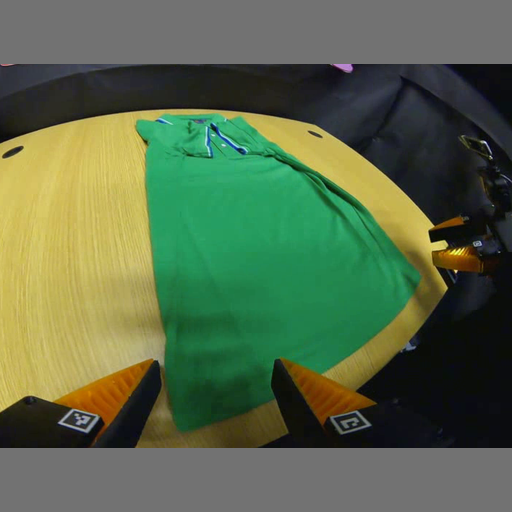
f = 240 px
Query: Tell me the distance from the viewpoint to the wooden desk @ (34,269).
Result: 14.6 cm
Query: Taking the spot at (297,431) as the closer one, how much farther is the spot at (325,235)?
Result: 19.8 cm
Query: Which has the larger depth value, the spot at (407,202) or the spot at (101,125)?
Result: the spot at (407,202)
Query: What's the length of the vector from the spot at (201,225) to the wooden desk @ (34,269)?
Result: 18.3 cm
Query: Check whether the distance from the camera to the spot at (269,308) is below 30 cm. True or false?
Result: true
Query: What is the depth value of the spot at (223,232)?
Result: 23.5 cm
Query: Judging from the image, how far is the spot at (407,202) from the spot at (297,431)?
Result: 64.4 cm
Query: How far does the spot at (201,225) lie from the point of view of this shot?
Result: 23.3 cm
